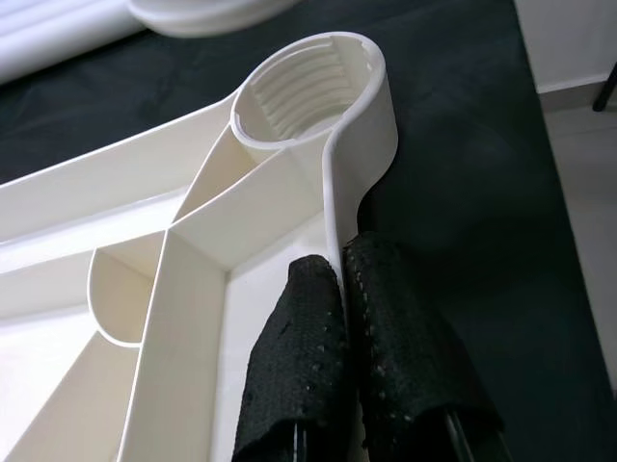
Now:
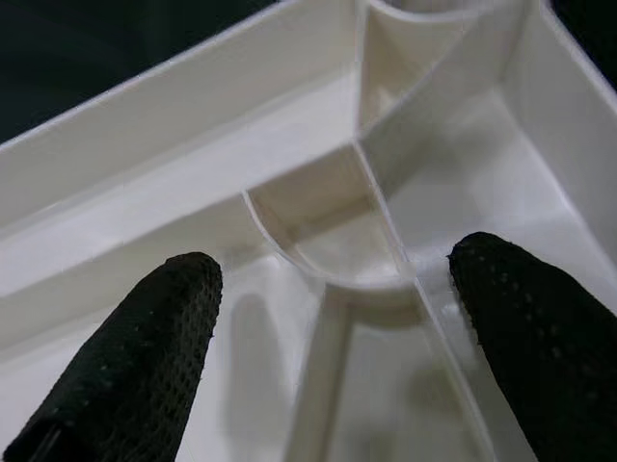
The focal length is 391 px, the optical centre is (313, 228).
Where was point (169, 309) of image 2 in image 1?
on the gripper
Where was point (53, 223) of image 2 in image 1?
out of view
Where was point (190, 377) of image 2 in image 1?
on the gripper
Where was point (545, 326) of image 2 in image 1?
on the gripper
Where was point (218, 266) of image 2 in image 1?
on the gripper
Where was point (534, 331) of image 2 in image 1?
on the gripper
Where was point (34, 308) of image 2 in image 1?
out of view
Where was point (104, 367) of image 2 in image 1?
on the gripper
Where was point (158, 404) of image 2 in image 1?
on the gripper
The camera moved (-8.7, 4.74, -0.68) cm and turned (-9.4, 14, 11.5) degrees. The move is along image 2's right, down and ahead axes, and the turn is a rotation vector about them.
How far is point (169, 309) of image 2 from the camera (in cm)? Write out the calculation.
Match in image 1: it moves with the camera, so can't triangulate
Estimated depth ≈ 7.1 cm
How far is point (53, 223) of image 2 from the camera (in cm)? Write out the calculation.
Match in image 1: out of view, so can't triangulate
Estimated depth ≈ 15.6 cm
